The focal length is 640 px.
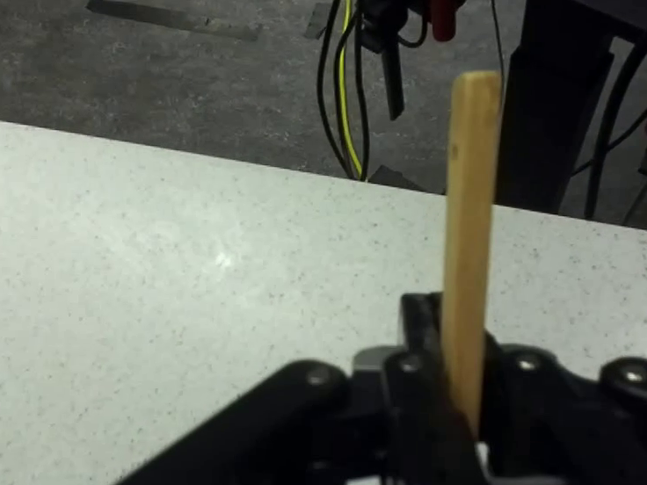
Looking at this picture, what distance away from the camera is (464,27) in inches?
54.09

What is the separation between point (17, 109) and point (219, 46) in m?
0.495

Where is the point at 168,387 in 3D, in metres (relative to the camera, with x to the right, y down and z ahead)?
(-0.077, 0.072, 0.316)

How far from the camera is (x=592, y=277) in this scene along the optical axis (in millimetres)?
299

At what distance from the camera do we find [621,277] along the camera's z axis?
0.297m

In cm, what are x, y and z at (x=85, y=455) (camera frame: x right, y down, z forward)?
(-11.7, 10.5, 31.2)

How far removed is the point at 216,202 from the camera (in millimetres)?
348

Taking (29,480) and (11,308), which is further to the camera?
(11,308)

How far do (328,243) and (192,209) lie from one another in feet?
0.259

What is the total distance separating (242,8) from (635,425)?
4.917 feet

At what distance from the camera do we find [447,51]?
1.360m

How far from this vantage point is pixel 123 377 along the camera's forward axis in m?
0.322

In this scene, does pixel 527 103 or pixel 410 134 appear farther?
pixel 410 134

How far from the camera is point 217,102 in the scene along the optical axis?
4.569ft

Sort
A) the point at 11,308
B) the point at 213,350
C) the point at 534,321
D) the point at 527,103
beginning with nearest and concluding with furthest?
the point at 534,321, the point at 213,350, the point at 11,308, the point at 527,103

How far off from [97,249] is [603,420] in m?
0.302

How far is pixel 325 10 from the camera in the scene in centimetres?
143.6

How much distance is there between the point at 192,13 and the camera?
1.498 metres

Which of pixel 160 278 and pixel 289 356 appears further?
pixel 160 278

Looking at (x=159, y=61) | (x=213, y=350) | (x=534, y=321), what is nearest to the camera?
(x=534, y=321)

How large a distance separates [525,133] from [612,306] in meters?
0.424

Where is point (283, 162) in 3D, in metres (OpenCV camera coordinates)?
(-0.082, -0.163, 1.308)

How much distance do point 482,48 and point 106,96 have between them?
82.7 cm
